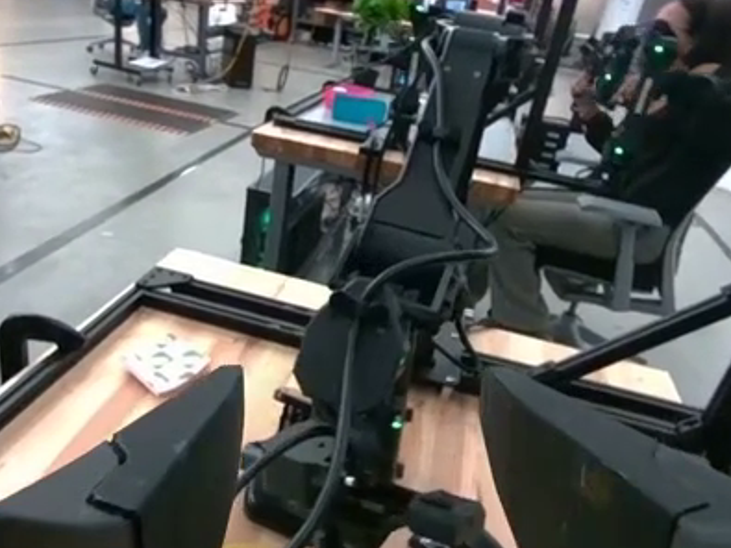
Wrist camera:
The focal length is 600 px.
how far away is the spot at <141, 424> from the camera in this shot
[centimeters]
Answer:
7.6 cm
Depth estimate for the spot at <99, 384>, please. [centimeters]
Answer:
62.6 cm
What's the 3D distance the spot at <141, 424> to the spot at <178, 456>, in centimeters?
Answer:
1.1 cm
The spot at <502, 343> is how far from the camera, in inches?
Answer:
33.4 in
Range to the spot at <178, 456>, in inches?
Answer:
2.7 in
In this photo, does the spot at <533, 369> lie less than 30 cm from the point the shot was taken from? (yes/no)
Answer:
no
